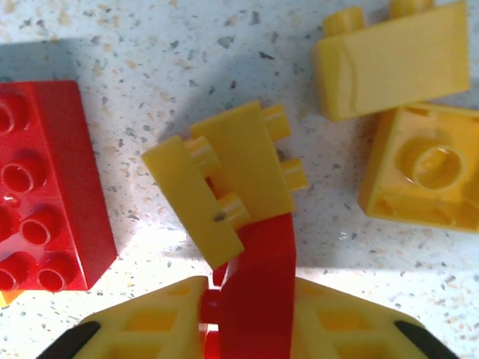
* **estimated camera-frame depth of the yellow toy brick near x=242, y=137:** 3 inches
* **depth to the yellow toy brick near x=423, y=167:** 3 inches
